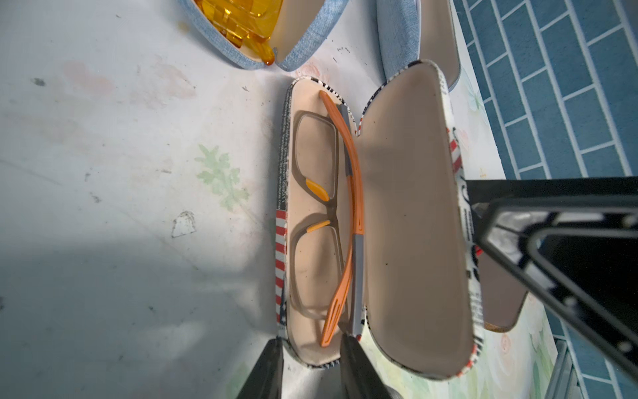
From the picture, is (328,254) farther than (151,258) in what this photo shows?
Yes

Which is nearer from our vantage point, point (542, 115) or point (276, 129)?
point (276, 129)

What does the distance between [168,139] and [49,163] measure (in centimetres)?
4.2

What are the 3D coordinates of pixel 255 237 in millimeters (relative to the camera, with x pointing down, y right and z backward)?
(13, -32, -125)

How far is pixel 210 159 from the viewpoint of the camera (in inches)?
4.70

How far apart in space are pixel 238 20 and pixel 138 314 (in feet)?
0.463

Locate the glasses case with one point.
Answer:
[407,207]

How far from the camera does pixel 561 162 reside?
1.345ft

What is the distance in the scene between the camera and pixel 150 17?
0.115 m

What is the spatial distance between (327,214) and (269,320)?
0.218ft

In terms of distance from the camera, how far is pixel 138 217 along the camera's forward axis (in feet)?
0.321

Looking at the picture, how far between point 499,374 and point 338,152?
319 millimetres

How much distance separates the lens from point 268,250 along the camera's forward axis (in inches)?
5.04

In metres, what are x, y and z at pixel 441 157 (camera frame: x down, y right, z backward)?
(-0.023, 0.057, -0.099)

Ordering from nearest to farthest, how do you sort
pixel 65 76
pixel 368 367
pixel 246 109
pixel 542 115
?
1. pixel 368 367
2. pixel 65 76
3. pixel 246 109
4. pixel 542 115

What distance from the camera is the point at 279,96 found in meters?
0.152

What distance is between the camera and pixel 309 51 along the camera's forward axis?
119mm

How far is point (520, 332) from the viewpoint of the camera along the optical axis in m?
0.326
